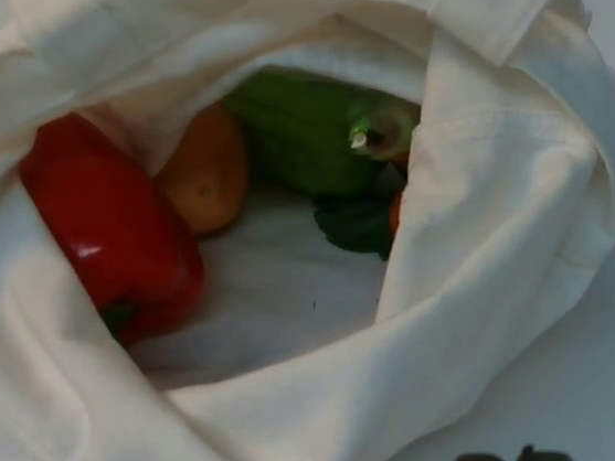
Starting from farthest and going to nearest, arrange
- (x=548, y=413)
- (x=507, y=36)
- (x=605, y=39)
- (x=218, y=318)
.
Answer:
(x=605, y=39), (x=218, y=318), (x=548, y=413), (x=507, y=36)

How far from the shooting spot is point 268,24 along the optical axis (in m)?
0.32

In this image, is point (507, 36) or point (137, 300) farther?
point (137, 300)

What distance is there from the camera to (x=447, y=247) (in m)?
0.29

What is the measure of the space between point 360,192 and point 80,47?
143mm

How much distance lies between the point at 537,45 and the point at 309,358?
0.365 feet

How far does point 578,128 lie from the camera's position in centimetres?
29.2

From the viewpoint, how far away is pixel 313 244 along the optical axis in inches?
17.67

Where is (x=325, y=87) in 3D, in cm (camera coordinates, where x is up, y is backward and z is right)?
(5.4, -38.2, 0.7)

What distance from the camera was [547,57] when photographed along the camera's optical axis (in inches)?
11.29

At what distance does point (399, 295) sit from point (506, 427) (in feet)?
0.29

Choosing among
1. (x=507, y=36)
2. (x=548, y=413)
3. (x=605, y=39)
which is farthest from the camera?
(x=605, y=39)

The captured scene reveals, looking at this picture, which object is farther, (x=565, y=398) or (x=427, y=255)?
(x=565, y=398)

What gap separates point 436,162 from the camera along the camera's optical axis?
292 mm

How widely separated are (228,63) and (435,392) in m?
0.13

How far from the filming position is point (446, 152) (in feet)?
0.96

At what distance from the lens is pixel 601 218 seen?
1.003ft

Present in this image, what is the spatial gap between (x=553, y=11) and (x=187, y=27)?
115 millimetres

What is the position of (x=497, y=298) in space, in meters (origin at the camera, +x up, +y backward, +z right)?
(-0.020, -0.290, 0.055)

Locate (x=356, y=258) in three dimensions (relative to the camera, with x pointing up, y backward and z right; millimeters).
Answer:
(-12, -434, 21)

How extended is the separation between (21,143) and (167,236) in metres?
0.06

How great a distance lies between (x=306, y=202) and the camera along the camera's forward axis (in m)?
0.48

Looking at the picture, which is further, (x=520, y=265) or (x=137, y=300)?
(x=137, y=300)
